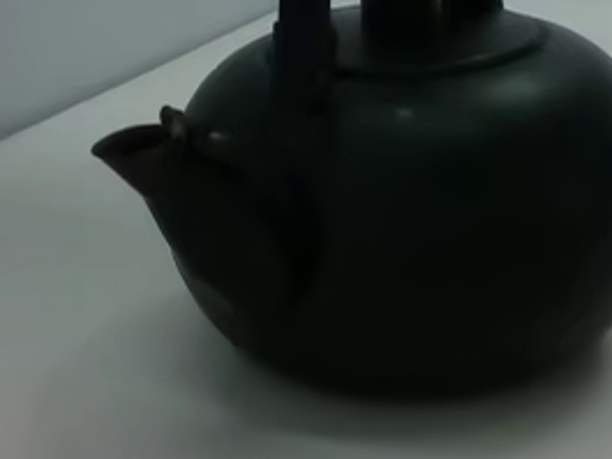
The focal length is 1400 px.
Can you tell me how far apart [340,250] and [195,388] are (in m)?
0.070

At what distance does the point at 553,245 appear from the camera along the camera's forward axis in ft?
1.128

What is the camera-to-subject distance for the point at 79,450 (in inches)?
13.88

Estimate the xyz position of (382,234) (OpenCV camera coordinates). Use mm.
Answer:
(18, 1, 333)

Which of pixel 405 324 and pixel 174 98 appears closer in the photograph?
pixel 405 324

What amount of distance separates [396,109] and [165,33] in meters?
0.396

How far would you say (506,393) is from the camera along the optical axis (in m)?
0.368

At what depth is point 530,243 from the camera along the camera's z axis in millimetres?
341

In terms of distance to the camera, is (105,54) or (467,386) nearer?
(467,386)

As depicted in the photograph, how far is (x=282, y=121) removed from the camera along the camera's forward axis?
0.341m

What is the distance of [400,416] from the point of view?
0.360 metres

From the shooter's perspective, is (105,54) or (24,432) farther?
(105,54)

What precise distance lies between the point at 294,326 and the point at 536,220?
64 millimetres

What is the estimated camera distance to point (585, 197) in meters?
0.347

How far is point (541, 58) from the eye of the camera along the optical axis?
35.8 centimetres

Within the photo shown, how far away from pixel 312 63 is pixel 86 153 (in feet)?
0.860

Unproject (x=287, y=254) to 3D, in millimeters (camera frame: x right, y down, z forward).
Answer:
(-4, 6, 333)

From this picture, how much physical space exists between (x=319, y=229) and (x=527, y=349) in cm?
6.2

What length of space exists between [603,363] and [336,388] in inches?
2.86

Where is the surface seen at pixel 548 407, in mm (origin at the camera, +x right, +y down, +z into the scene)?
(60, 44, 360)

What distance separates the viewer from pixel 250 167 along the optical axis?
12.72 inches

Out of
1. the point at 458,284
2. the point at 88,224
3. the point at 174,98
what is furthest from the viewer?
the point at 174,98

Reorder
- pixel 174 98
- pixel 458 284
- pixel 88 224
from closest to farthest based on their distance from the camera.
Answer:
pixel 458 284 < pixel 88 224 < pixel 174 98
